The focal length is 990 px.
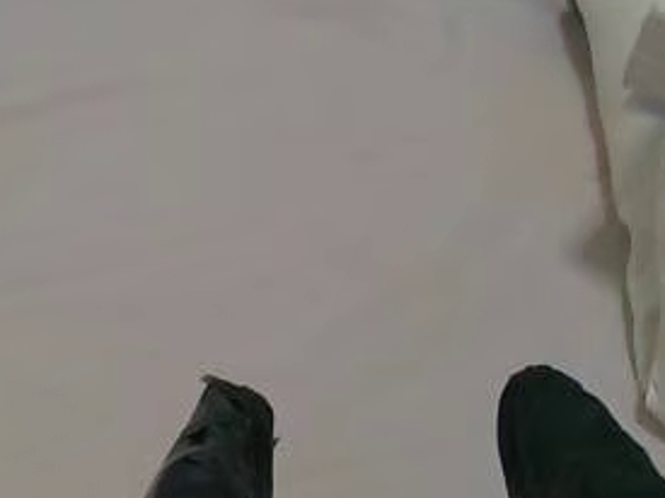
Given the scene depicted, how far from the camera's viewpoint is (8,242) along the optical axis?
1.227ft

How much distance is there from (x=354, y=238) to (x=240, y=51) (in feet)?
0.41

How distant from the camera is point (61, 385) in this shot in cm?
32.3

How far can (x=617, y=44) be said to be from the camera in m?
0.33

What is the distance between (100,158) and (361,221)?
11.8cm

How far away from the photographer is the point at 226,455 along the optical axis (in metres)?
0.09

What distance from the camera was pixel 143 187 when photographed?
382 mm

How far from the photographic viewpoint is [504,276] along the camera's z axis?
1.052 feet

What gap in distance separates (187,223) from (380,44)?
11.5 centimetres

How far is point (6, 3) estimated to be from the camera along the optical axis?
0.49m

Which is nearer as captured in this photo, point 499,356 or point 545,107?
point 499,356

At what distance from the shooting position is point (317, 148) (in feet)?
1.24

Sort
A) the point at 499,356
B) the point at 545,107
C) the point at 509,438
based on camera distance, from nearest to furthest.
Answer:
the point at 509,438
the point at 499,356
the point at 545,107

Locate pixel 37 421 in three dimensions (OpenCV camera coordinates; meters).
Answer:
(-0.096, 0.056, 0.315)

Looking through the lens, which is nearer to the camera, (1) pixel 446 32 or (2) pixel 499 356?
(2) pixel 499 356

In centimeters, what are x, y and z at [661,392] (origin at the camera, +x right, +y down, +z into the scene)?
(9.0, 4.0, 27.4)

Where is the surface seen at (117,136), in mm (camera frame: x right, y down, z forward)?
(-88, -46, 405)

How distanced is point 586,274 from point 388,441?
0.275 ft

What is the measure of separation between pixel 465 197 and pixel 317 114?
0.249 ft

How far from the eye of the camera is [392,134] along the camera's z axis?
375 mm

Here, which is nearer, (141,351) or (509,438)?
(509,438)

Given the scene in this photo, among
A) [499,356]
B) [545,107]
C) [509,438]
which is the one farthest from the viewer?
[545,107]

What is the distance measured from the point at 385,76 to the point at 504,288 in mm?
119
